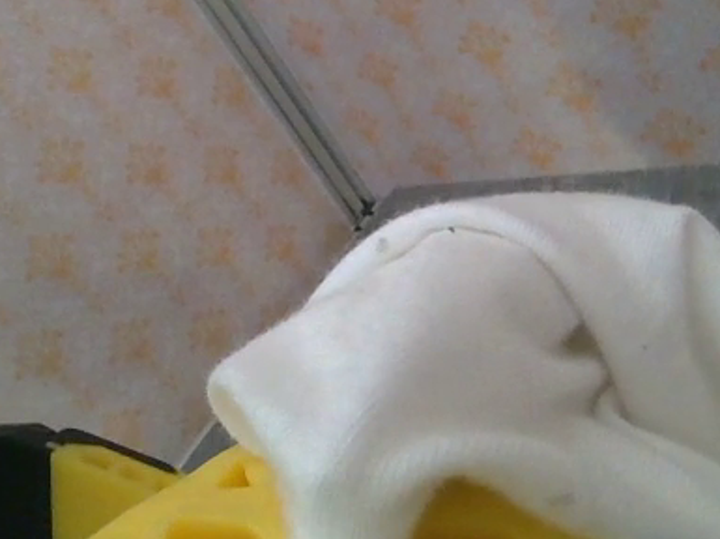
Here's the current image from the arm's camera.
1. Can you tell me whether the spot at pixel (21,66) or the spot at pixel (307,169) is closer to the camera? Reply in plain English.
The spot at pixel (21,66) is nearer.
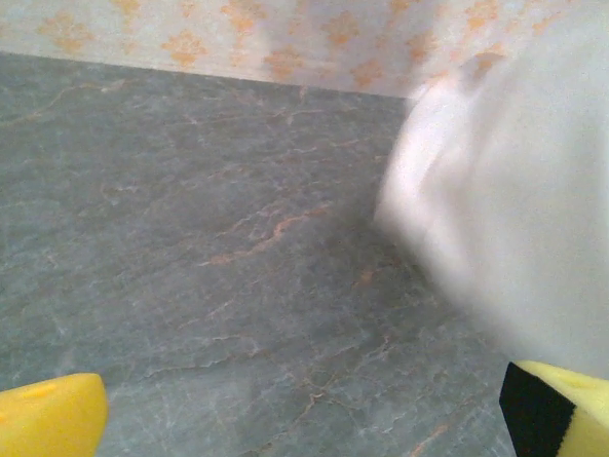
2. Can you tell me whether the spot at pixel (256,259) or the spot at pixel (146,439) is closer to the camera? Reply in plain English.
The spot at pixel (146,439) is nearer.
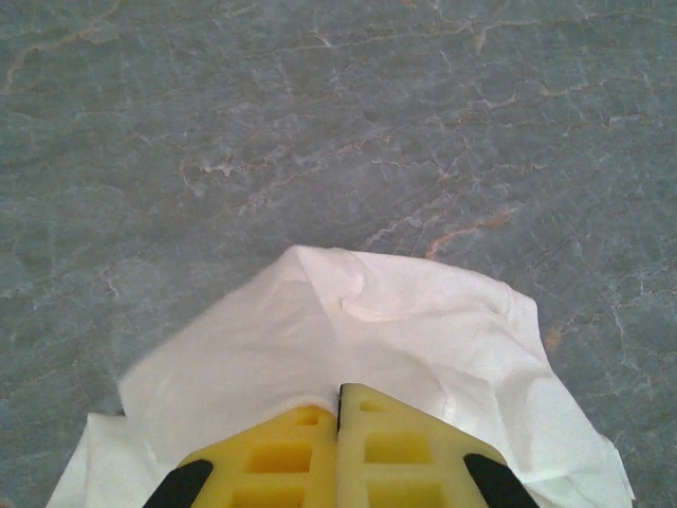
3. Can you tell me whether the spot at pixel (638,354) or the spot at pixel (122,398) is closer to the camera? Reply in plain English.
The spot at pixel (122,398) is nearer.
